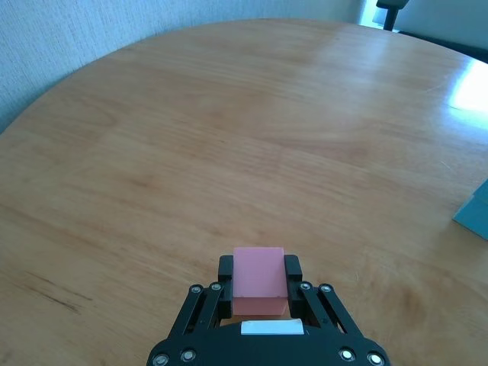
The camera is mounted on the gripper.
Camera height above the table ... 190 millimetres
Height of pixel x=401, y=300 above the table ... 0 millimetres
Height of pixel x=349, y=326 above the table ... 65 millimetres
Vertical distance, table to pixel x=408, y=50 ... 0 millimetres
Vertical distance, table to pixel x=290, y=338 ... 80 millimetres
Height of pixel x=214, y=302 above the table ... 54 millimetres
